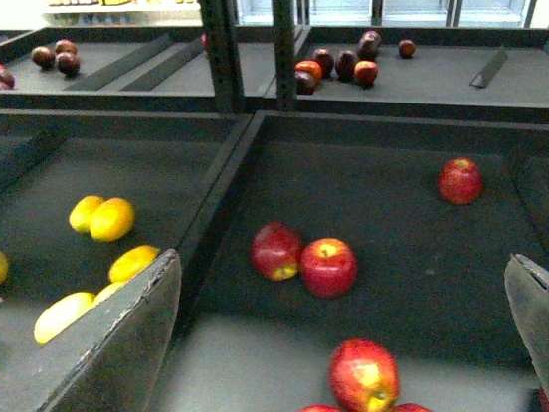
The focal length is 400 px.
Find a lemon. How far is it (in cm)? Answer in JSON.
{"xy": [114, 217], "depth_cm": 70.2}
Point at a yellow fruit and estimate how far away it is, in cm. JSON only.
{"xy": [134, 257], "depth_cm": 59.6}
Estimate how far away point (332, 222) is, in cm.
73.8
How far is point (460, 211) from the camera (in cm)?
75.2
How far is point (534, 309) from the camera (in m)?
0.089
